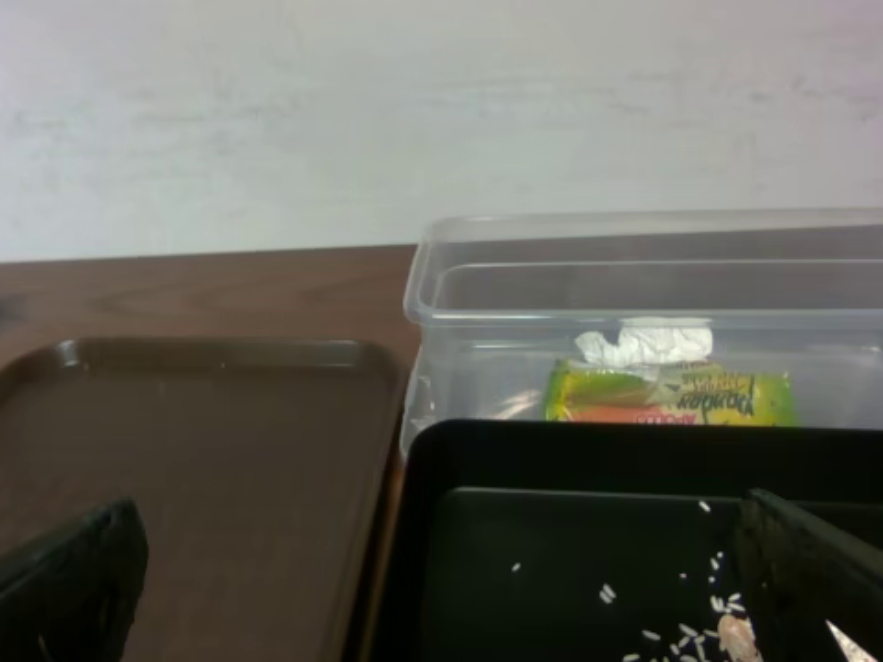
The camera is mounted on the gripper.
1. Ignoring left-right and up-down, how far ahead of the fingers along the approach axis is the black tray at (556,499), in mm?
177 millimetres
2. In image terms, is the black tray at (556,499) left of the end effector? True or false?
False
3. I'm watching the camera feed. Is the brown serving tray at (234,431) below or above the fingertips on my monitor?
Above
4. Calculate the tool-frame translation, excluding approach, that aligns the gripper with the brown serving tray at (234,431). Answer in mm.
123 millimetres left; 144 millimetres down
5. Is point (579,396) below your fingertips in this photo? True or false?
False
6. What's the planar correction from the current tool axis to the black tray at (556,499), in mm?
67 millimetres right; 141 millimetres down
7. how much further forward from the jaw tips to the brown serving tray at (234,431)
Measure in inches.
9.6 inches
